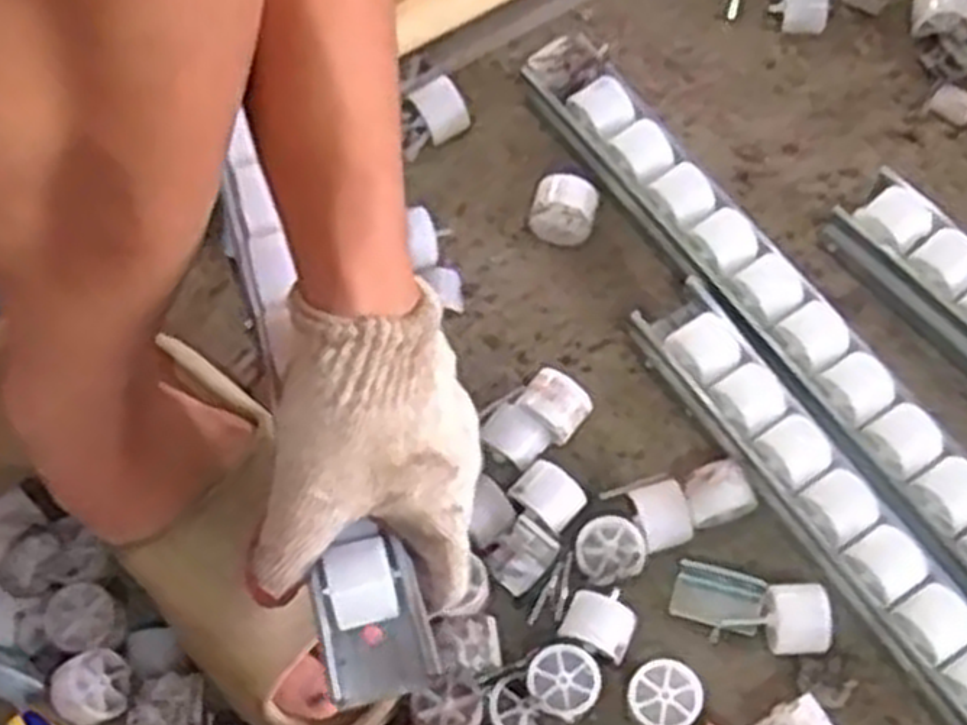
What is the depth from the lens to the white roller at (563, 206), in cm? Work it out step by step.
Edges: (563, 172), (563, 249)
Actual size across the view ≈ 4.3 cm
Size in pixels = 249 - 172 = 77 px
Focal length ≈ 1140 px
Depth = focal length * actual size / size in pixels = 1140 * 4.3 / 77 = 63.7 cm
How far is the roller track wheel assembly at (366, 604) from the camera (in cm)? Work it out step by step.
Edges: (353, 523), (398, 699)
Actual size across the view ≈ 7.5 cm
Size in pixels = sqrt((398 - 353)^2 + (699 - 523)^2) = 182 px
Depth = focal length * actual size / size in pixels = 1140 * 7.5 / 182 = 47.0 cm
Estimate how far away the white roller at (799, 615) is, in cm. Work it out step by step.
Edges: (797, 582), (797, 657)
Actual size across the view ≈ 3.7 cm
Size in pixels = 657 - 582 = 75 px
Depth = focal length * actual size / size in pixels = 1140 * 3.7 / 75 = 56.2 cm
